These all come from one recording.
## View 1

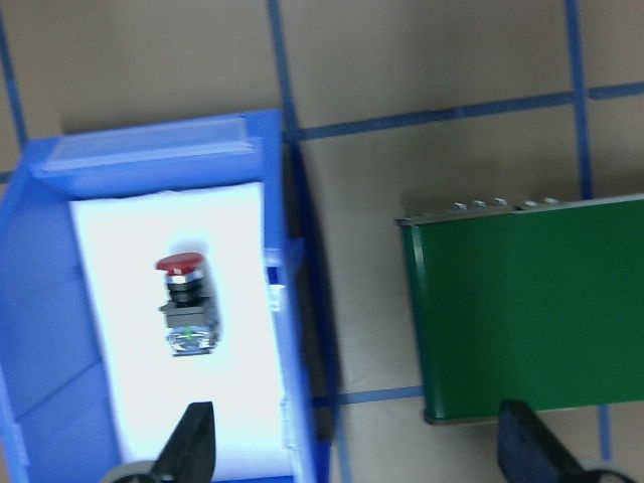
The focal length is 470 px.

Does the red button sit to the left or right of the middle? left
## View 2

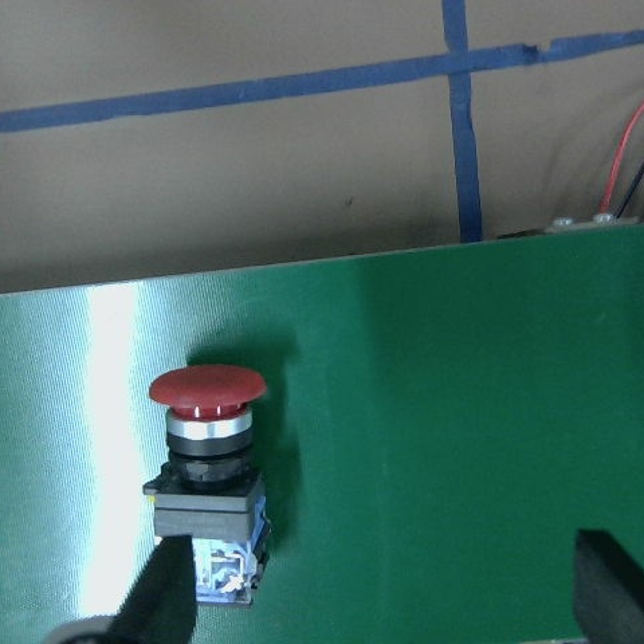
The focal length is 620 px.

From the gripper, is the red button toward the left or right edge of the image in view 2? left
